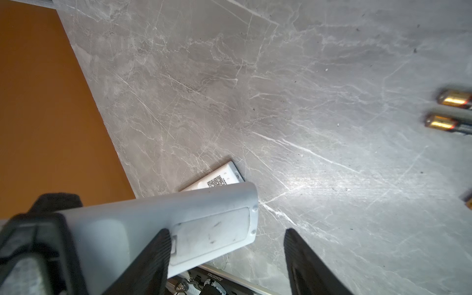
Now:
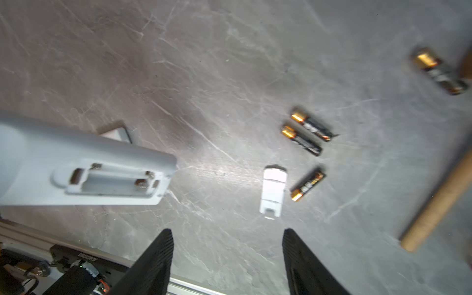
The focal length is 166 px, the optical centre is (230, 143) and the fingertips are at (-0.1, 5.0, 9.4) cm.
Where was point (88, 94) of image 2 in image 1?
[201, 140]
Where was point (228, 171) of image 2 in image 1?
[351, 185]
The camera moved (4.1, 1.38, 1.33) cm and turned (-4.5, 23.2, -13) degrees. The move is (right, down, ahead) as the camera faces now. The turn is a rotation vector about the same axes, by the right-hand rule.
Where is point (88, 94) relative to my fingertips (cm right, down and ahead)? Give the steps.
Same point in image 1: (201, 140)
Lens distortion: small
Corrected for the turn = (201, 140) rotated by (4.5, -23.2, 13) degrees = (125, 109)
Shift in x = 125 - 88 = 37 px
Pixels from centre = 125 - 230 = -105 px
Depth = (focal length · move right - pixels from centre · move ahead) / shift = (166 · 4.1 - (-105) · 1.33) / 37 = (680.6 - (-139.65)) / 37 = 820.25 / 37 = 22.2 cm
Right of the camera ≈ -19.0 cm
Down from the camera ≈ -6.2 cm
Offset = (right, down, depth) - fingertips = (-19.0, -6.2, 22.2) - (-0.1, 5.0, 9.4) = (-18.9, -11.2, 12.8) cm
Would closing now pinch that exact spot? no
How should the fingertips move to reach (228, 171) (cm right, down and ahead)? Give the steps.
Same point in image 1: (351, 185)
Lens distortion: small
Corrected for the turn = (351, 185) rotated by (4.5, -23.2, 13) degrees = (259, 180)
Shift in x = 259 - 228 = 31 px
Pixels from centre = 259 - 230 = 29 px
Depth = (focal length · move right - pixels from centre · move ahead) / shift = (166 · 4.1 - 29 · 1.33) / 31 = (680.6 - 38.57) / 31 = 642.03 / 31 = 20.7 cm
Right of the camera = (x - centre x) · depth / focal length = (228 - 230) · 20.7 / 166 = -0.2 cm
Down from the camera = (y - centre y) · depth / focal length = (171 - 143) · 20.7 / 166 = 3.5 cm
Offset = (right, down, depth) - fingertips = (-0.2, 3.5, 20.7) - (-0.1, 5.0, 9.4) = (-0.1, -1.5, 11.3) cm
Would closing now pinch that exact spot? no
